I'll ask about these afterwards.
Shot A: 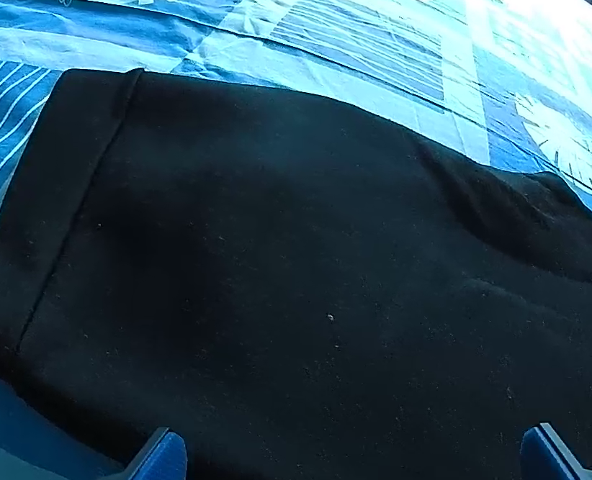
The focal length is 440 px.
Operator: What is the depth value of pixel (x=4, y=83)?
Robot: Around 216 millimeters
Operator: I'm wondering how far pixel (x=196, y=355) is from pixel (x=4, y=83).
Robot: Around 213 millimeters
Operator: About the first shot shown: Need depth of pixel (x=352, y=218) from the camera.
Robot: Around 185 millimeters
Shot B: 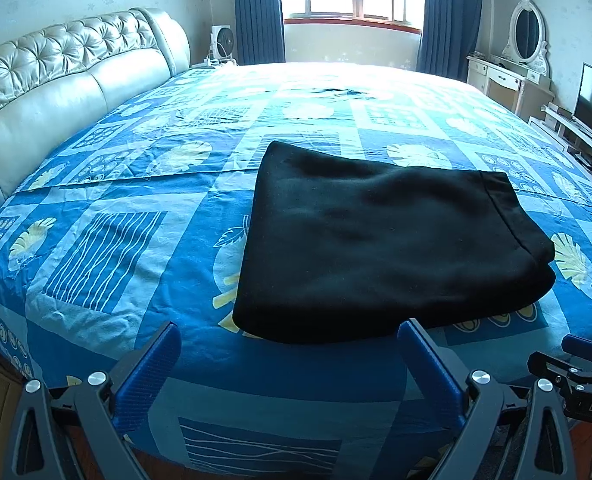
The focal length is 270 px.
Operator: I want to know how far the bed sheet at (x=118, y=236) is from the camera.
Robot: Around 284 millimeters
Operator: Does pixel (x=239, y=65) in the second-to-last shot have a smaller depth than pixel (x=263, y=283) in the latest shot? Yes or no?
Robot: No
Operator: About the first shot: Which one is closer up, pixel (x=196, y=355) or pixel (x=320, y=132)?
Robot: Pixel (x=196, y=355)
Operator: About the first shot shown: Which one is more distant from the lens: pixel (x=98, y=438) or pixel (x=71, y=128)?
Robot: Pixel (x=71, y=128)
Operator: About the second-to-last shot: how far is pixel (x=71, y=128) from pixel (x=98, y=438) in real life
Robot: Around 130 millimeters
